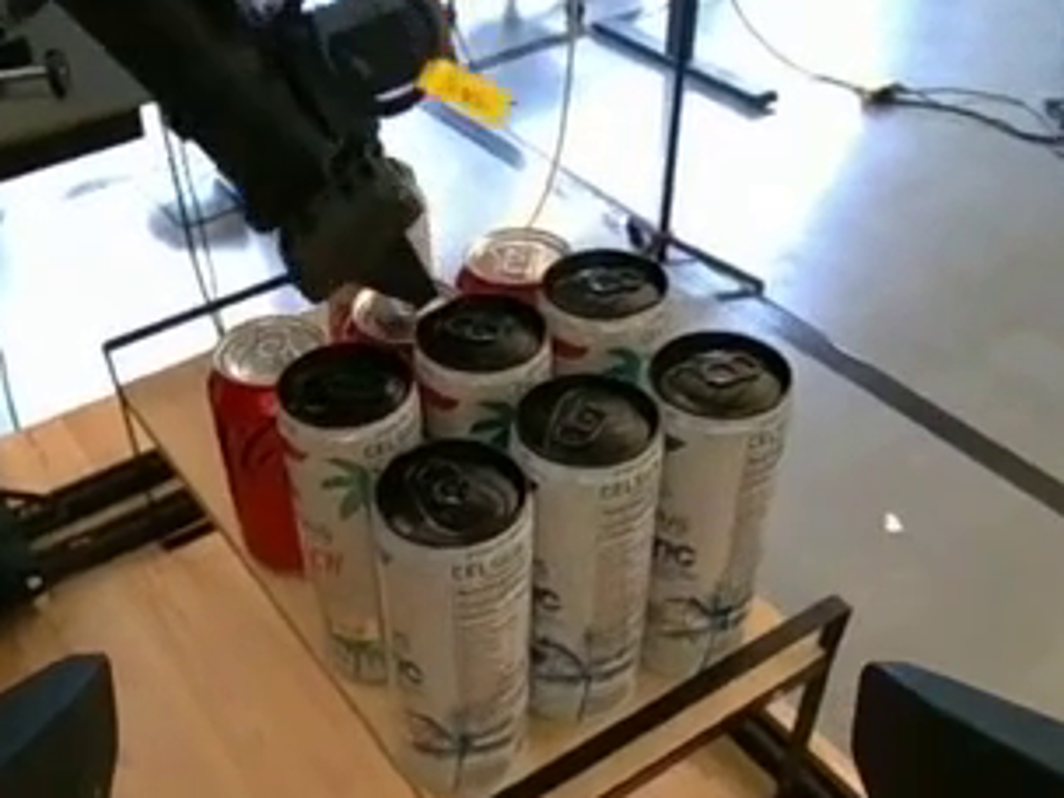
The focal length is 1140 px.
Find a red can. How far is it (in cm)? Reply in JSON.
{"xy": [239, 418], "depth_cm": 53.1}
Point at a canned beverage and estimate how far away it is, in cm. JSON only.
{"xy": [589, 453], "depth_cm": 41.3}
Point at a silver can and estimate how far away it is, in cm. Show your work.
Pixel: (481, 334)
Edges: (418, 372), (547, 372)
Apparent size = 547 - 418 = 129 px
True size ~ 5.2 cm
Depth = focal length * true size / apparent size = 1140 * 5.2 / 129 = 46.0 cm
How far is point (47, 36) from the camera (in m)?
1.126
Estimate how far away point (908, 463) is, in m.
2.103
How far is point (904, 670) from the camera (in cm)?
10.2
